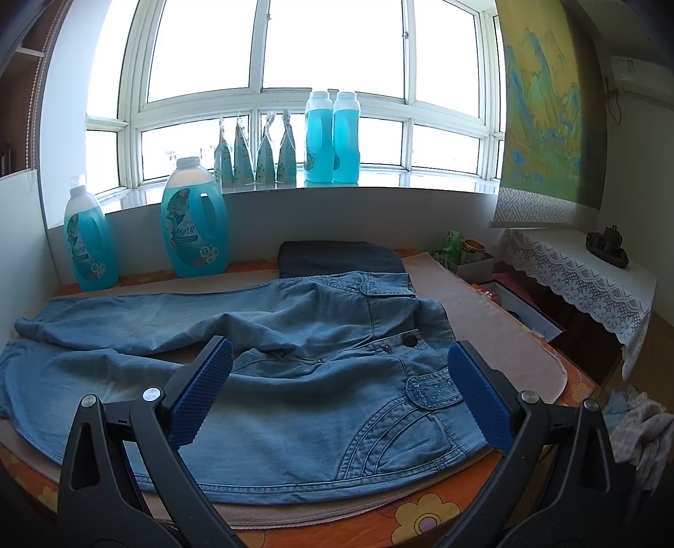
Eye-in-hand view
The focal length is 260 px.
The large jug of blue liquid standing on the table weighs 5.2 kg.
Give me the depth of point x=244, y=387.
26.0 centimeters
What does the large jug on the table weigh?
The large jug on the table weighs 5.2 kg.
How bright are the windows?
Very bright and overexposed.
Distance from camera: which is greater, point x=510, y=305 or point x=502, y=331?
Point x=510, y=305
What's the camera's distance to the folded dark garment near x=337, y=257?
57.2 centimeters
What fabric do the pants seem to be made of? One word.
Denim
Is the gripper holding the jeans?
No, its jaws are open.
